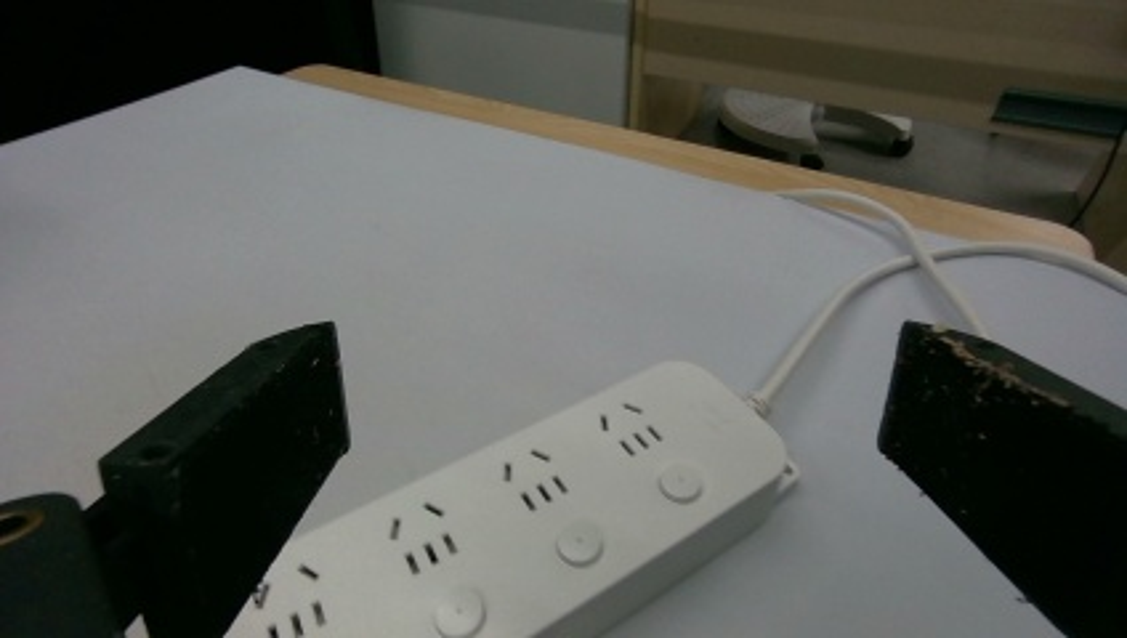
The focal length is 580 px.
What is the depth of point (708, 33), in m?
1.224
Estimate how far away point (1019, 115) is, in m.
1.039
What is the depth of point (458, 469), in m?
0.203
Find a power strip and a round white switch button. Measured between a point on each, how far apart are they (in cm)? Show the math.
Power strip: at (532, 540), depth: about 18.3 cm
Round white switch button: at (463, 596), depth: about 16.8 cm
Difference in the image plane: about 2.2 cm
Depth difference = 18.3 - 16.8 = 1.5 cm
Distance = sqrt(difference in the image plane^2 + depth difference^2) = sqrt(2.2^2 + 1.5^2) = 2.7 cm
